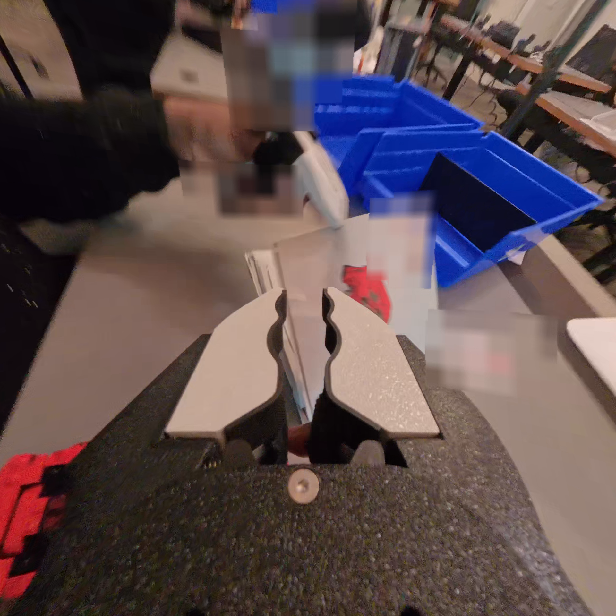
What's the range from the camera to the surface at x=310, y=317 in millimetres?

197 millimeters

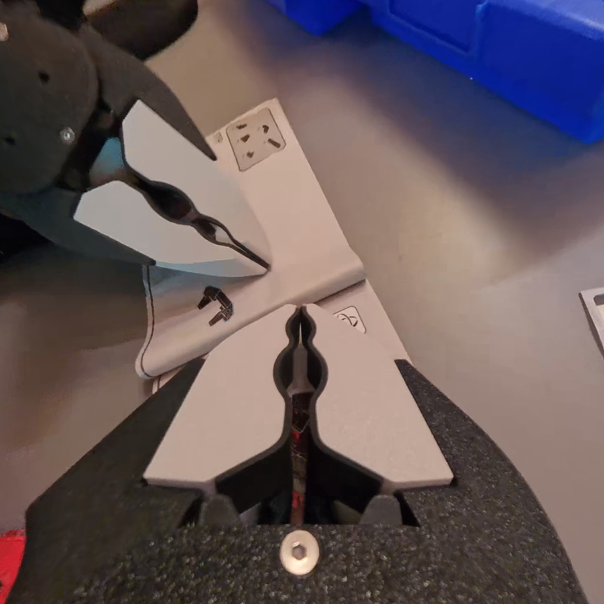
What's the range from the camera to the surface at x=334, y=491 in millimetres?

70 millimeters

